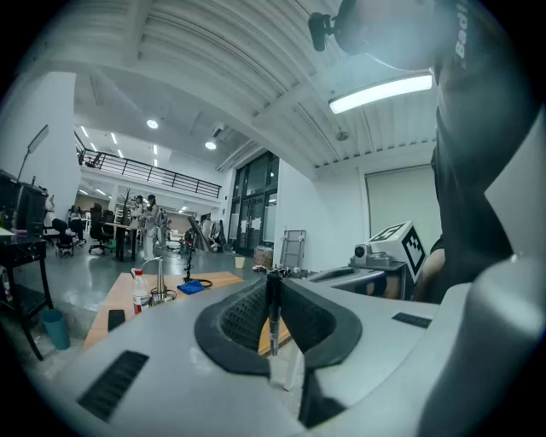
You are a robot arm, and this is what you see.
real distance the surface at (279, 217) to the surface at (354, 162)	2.32 m.
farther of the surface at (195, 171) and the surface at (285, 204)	The surface at (195, 171).
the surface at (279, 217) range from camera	3.62 m.
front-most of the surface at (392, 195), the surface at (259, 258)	The surface at (392, 195).
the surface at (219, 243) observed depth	5.16 m.
